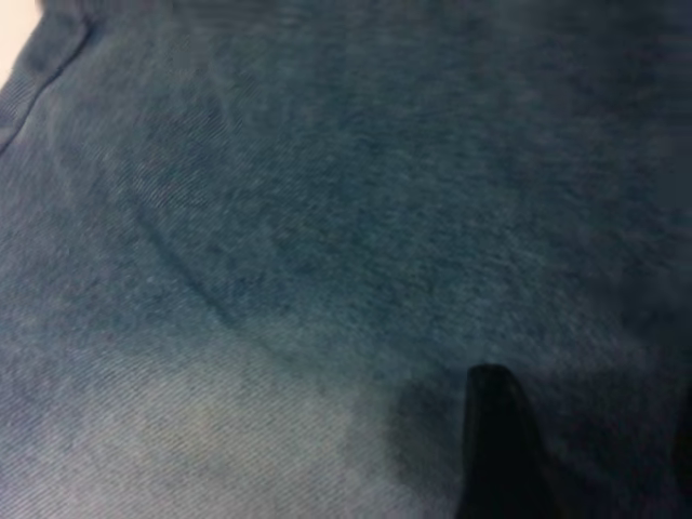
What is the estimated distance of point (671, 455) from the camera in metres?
0.12

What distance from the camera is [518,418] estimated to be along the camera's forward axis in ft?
0.34

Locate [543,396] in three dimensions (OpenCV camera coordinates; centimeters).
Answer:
(3.7, 2.5, 13.1)

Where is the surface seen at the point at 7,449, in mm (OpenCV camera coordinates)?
(-81, 43, 157)

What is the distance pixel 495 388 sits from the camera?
0.369ft

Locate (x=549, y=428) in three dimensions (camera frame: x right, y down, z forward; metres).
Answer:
(0.038, 0.031, 0.129)

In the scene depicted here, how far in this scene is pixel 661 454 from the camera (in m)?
0.12

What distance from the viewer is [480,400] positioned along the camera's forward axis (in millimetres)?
114

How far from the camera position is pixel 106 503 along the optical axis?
0.15 meters

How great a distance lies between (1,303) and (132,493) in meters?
0.07

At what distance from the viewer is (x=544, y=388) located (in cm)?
13.1

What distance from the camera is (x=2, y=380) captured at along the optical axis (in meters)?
0.17

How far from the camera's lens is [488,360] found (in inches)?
5.38
